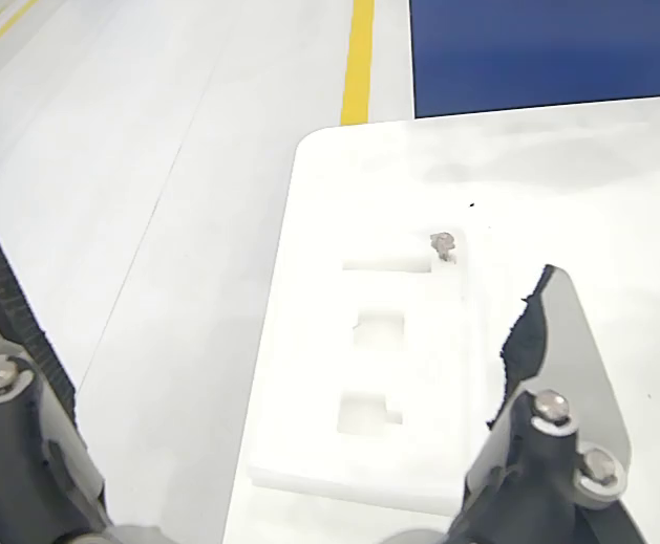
From the lens, the point at <166, 93> is about 6.9 ft away.
The additional distance from the camera to the point at <28, 39>, beyond the key at pixel <444, 245>, is 7.3 ft.
Measured from the camera, the point at <66, 81> is 7.7 ft away.
The image puts the long cut-out at pixel <387, 261> at a depth of 1.8 ft.
By my estimate, the point at <412, 485> is 1.3 ft from the camera.
Of the point at <153, 111> and the point at <581, 179>, the one nearer the lens is the point at <581, 179>.
From the lens, the point at <25, 108> is about 7.4 ft away.
The Euclidean distance from the key at pixel <444, 245> to the point at <25, 108> measures 8.0 ft.
